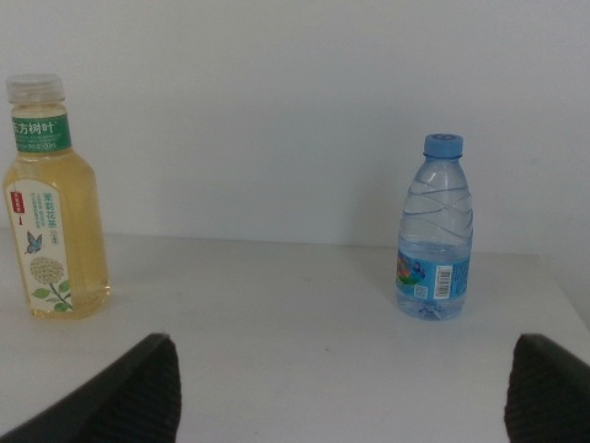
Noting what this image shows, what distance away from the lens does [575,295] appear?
65.0 centimetres

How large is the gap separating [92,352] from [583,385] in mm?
431

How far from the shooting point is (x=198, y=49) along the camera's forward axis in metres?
0.60

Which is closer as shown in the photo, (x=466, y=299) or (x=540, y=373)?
(x=540, y=373)

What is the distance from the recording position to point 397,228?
65.1 cm

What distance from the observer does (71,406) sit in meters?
0.09

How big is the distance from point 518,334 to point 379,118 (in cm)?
26.5

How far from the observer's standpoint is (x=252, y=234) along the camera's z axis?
26.68 inches

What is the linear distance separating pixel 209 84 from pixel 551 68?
359mm

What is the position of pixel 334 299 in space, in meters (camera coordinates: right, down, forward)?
(0.039, 0.076, 0.540)

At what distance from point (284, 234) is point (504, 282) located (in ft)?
0.84

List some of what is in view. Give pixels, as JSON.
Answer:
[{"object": "water bottle", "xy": [435, 230]}]

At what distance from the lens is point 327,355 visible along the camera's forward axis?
0.45 metres

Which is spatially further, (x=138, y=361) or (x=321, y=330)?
(x=321, y=330)

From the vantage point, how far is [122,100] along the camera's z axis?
0.64 metres

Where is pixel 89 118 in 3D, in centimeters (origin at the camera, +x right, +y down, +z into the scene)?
(-23.5, -11.7, 64.8)

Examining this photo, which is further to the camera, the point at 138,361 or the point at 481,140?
the point at 481,140

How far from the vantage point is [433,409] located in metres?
0.39
